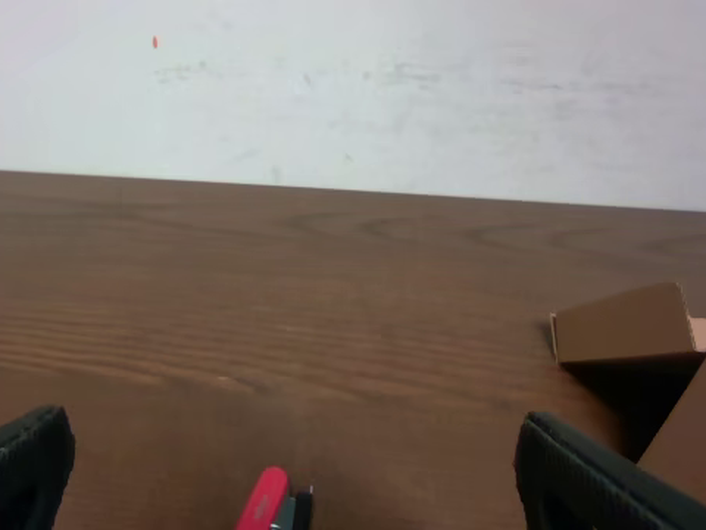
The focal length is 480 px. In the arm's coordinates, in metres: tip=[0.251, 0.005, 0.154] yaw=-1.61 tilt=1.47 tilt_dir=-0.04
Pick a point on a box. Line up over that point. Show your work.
Box: pixel (631, 331)
Where the gripper would land: below the picture
Gap right in the picture ≈ 0.206 m
Gap up in the picture ≈ 0.155 m
Picture right, in the arm's axes = (cos(yaw), sin(yaw)) = (cos(-1.61), sin(-1.61)) = (-0.039, -0.999)
Picture up, in the arm's axes = (-sin(yaw), cos(yaw)) = (0.999, -0.039)
Move = gap right * picture right + gap up * picture up = 0.206 * (-0.039, -0.999) + 0.155 * (0.999, -0.039) = (0.147, -0.212) m
Goal = tip + move = (0.251, 0.005) + (0.147, -0.212) = (0.398, -0.207) m
Length of the move = sqrt(0.147^2 + (-0.212)^2) = 0.258 m
Lined up before moving (within 0.02 m)? 0.258 >= 0.02, so no
